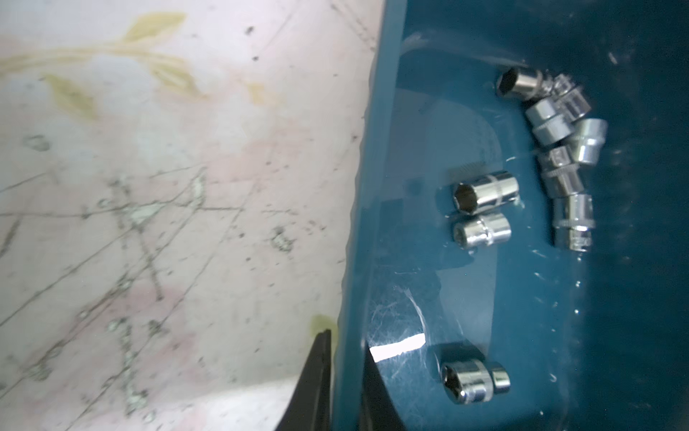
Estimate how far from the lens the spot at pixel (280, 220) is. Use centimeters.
12.1

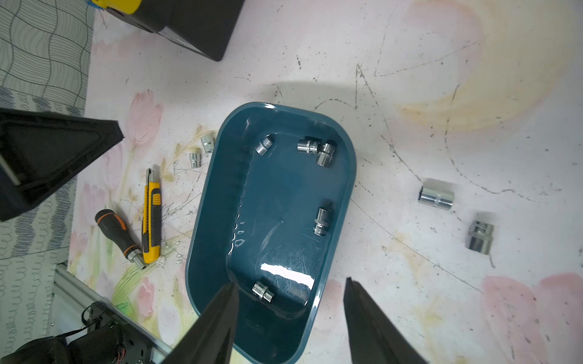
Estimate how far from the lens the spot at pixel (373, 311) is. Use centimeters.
7.3

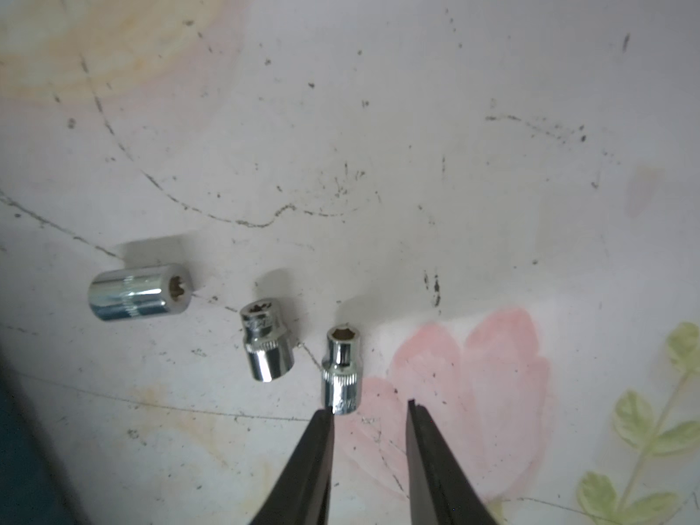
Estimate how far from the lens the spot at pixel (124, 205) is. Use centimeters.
11.5

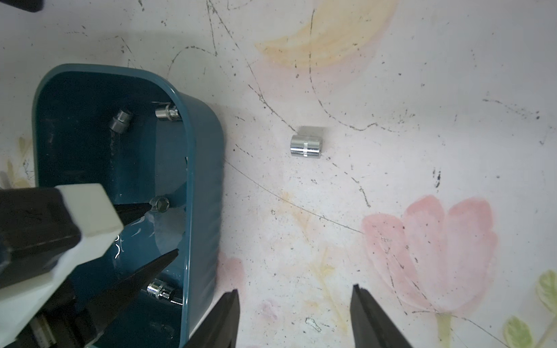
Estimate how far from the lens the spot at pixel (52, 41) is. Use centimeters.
28.5

